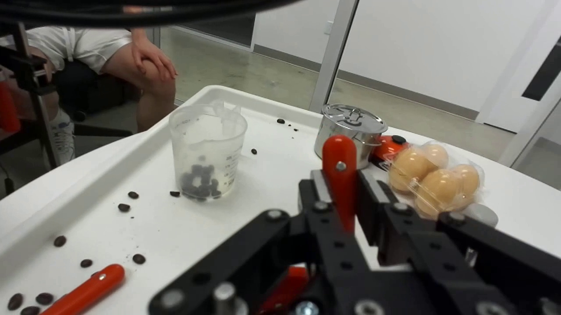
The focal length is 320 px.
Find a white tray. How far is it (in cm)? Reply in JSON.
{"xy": [211, 93], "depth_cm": 55.3}
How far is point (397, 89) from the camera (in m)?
2.878
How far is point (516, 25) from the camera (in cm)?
238.2
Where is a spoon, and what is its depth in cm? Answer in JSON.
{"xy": [340, 152], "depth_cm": 16.4}
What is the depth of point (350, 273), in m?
0.087
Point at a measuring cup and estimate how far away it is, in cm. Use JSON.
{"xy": [206, 152], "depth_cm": 31.8}
